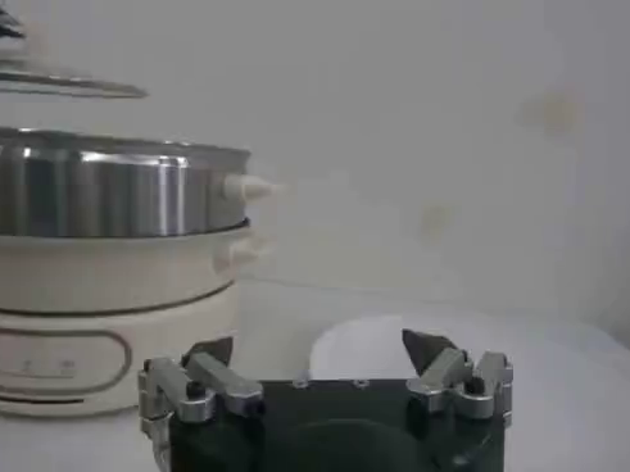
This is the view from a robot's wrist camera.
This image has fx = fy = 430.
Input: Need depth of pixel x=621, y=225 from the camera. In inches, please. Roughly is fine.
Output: 26in.
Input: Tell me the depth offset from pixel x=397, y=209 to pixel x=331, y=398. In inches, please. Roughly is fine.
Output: -23in.
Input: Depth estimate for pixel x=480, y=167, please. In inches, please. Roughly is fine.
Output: 27in.
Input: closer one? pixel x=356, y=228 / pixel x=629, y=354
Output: Pixel x=629, y=354.
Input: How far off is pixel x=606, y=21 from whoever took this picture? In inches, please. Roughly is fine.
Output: 25in.
